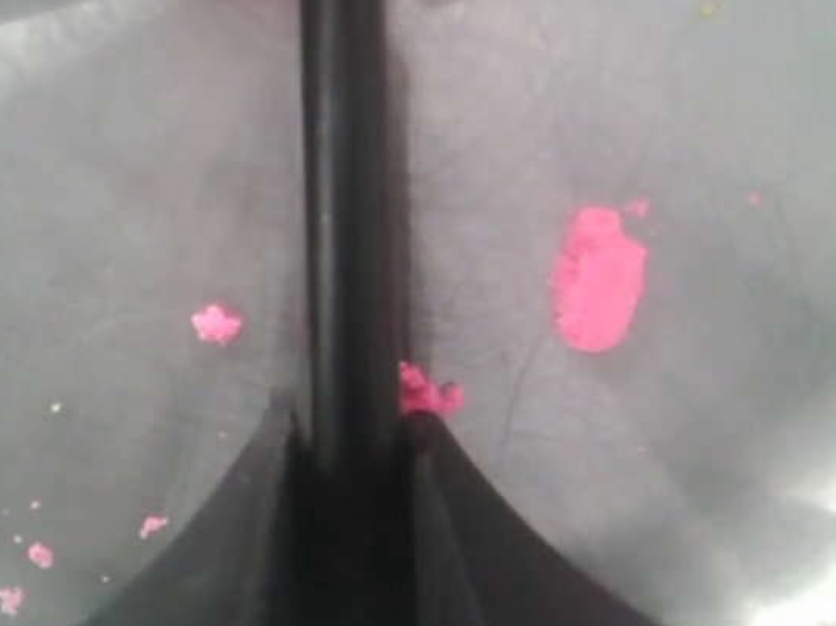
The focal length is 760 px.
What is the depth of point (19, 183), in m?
0.116
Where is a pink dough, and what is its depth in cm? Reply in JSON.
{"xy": [599, 268], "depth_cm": 11.5}
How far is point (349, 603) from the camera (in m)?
0.107
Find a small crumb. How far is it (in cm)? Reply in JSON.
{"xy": [151, 524], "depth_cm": 12.5}
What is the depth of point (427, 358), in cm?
11.9
